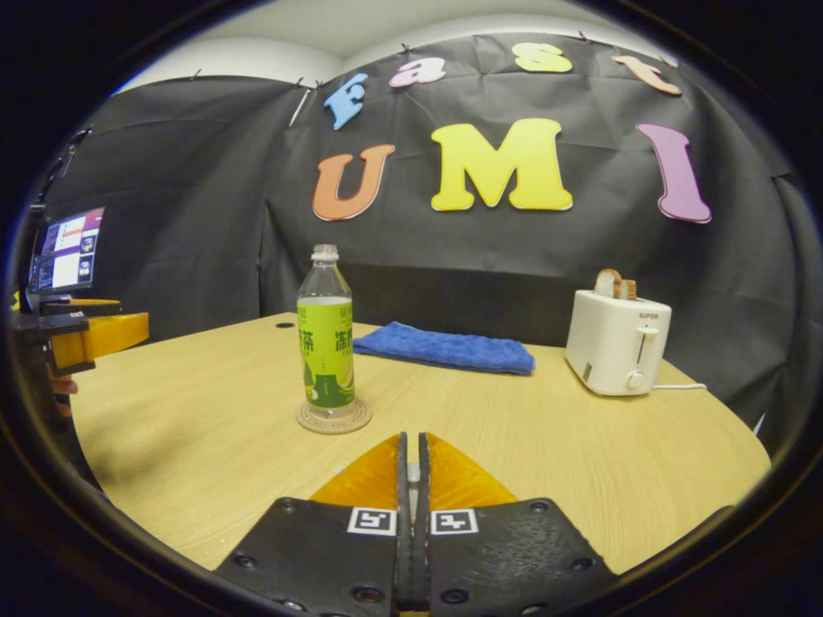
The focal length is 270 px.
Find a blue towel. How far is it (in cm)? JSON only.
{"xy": [470, 352], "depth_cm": 50.1}
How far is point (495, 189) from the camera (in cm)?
57.7
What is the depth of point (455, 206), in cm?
63.1
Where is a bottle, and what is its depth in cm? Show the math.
Location: (325, 298)
Opposite edges: (298, 331), (352, 330)
Size in pixels = √((352 − 298)² + (331 − 330)²) = 54 px
Real size ≈ 5.6 cm
Distance = focal length × real size / size in pixels = 270 × 5.6 / 54 = 28.0 cm
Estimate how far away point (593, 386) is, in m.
0.346
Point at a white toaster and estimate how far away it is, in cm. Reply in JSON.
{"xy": [618, 326], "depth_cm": 31.2}
